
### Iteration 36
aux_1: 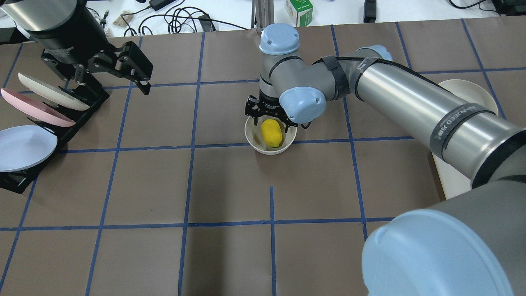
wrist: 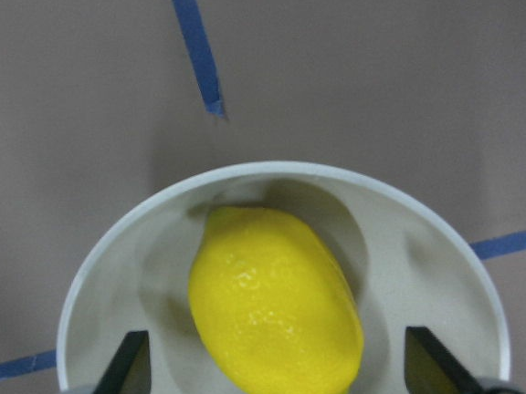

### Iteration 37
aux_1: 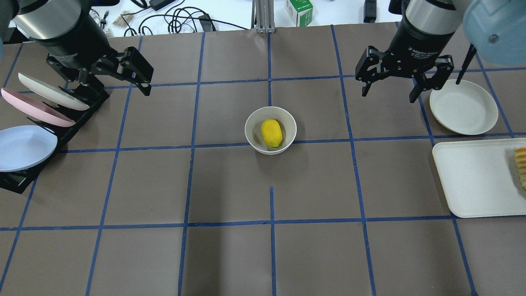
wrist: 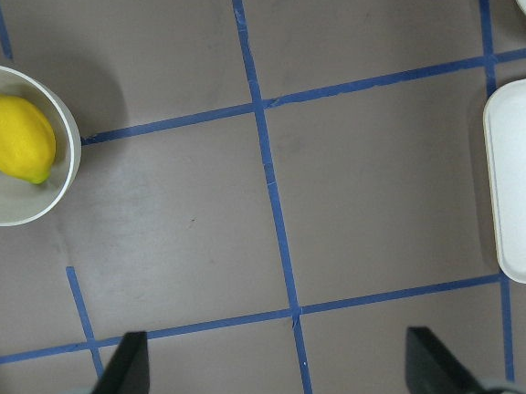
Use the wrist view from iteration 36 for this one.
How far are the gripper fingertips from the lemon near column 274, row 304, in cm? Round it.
2

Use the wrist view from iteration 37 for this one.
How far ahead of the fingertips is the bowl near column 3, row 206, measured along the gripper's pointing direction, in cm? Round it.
27

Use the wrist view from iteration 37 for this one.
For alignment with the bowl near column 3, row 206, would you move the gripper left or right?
left

